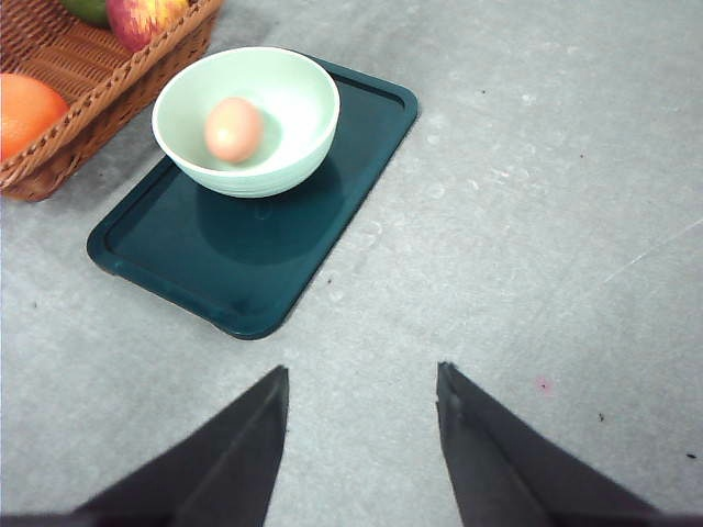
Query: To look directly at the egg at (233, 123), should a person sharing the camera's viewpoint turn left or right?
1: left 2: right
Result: 1
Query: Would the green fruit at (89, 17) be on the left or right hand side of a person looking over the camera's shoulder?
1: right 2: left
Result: 2
